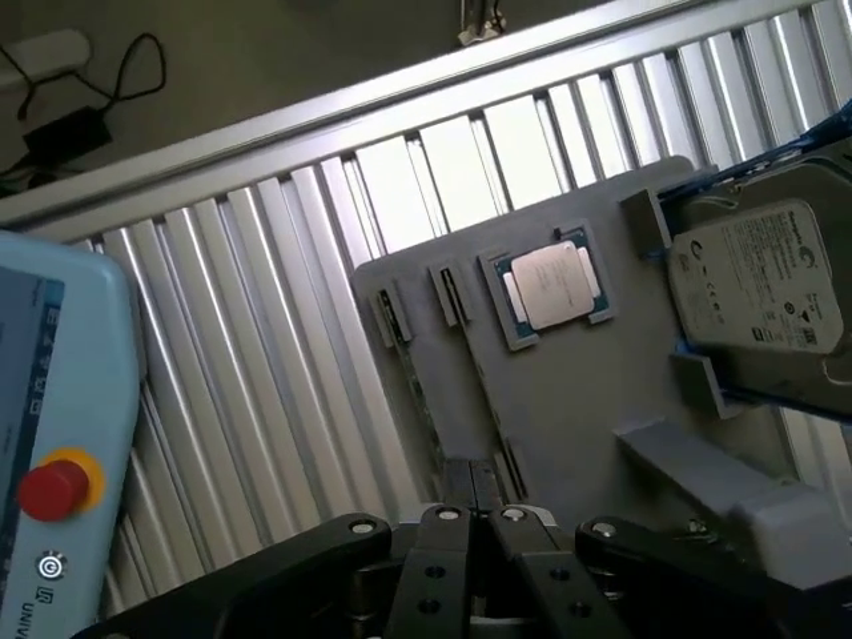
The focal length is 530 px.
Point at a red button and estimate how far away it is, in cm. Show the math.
Position in the image: (51, 491)
Endpoints: (45, 466), (64, 518)
Apparent span = √((64 - 45)² + (518 - 466)²) = 55 px
Real span ≈ 2.9 cm
Depth = focal length × real span / apparent span = 530 × 2.9 / 55 = 27.9 cm
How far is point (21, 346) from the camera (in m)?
0.283
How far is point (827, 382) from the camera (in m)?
0.201
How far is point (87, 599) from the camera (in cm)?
29.3
